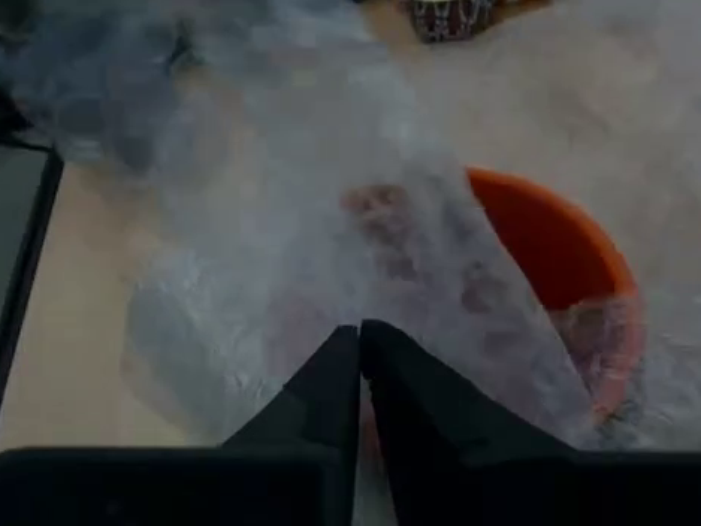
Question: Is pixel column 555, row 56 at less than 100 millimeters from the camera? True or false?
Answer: False.

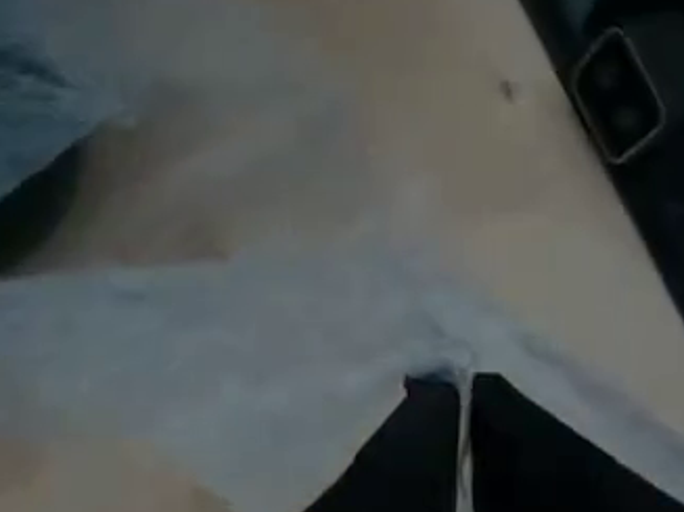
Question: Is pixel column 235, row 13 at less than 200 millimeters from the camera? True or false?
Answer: False.

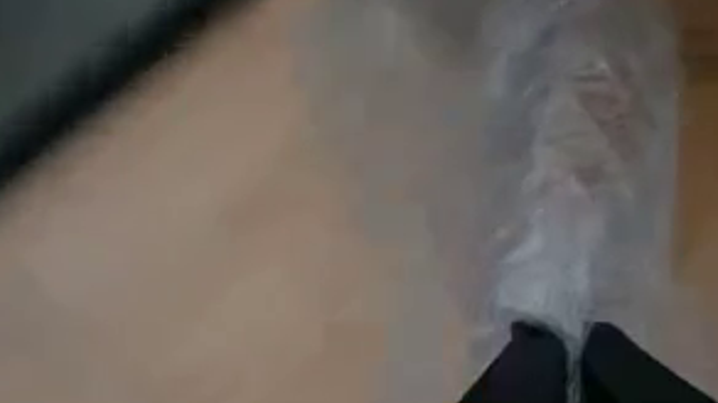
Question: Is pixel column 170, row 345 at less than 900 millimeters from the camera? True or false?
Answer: True.

